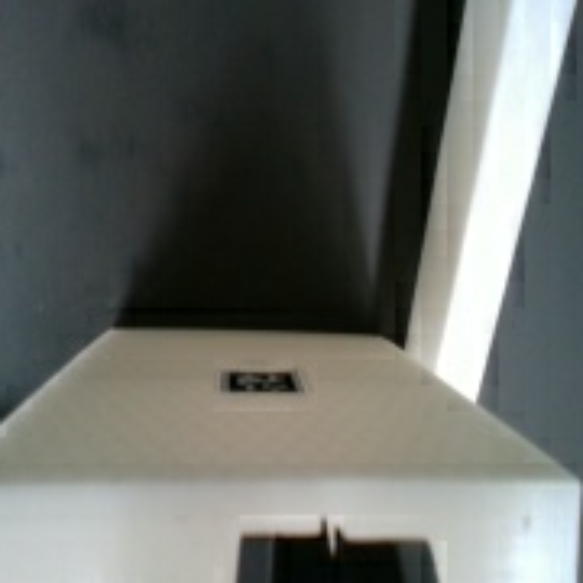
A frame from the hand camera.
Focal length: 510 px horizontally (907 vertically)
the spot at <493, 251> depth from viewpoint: 18.2cm
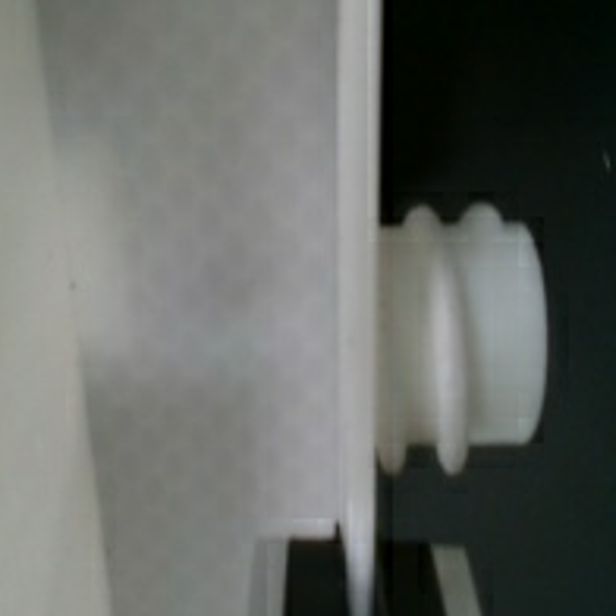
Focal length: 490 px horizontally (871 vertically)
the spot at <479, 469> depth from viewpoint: 12.3cm
